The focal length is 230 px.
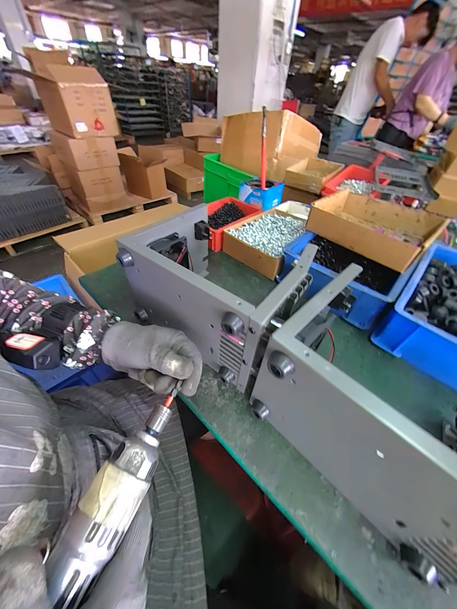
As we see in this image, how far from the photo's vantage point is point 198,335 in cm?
30.9

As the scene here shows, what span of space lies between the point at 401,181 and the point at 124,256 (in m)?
0.876

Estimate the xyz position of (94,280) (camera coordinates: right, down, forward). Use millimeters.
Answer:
(-274, -50, 463)

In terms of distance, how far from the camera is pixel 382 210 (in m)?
0.536

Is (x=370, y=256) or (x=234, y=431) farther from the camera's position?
(x=370, y=256)

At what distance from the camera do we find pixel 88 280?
46.0cm

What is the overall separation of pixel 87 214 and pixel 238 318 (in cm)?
272.3

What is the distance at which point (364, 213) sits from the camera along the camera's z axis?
0.550m

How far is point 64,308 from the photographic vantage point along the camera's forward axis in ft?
0.961

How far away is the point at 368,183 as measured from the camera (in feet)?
2.406

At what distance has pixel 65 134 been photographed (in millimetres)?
1964

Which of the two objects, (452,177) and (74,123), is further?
(74,123)

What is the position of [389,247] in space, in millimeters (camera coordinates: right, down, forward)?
(284, -101, 399)

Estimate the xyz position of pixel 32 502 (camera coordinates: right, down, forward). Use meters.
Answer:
(-0.153, 0.155, 0.176)

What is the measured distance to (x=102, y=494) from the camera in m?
0.163

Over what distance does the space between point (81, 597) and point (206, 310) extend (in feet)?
0.727

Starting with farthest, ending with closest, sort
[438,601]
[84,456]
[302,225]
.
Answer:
[302,225] → [84,456] → [438,601]

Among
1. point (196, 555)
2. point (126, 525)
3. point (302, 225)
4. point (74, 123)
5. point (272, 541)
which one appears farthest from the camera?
point (74, 123)

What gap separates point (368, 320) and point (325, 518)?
296mm

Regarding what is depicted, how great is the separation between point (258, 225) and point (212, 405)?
45.7 cm

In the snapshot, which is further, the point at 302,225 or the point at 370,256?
the point at 302,225

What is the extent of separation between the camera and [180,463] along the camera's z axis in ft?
1.325

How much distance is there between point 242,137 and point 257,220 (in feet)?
2.315
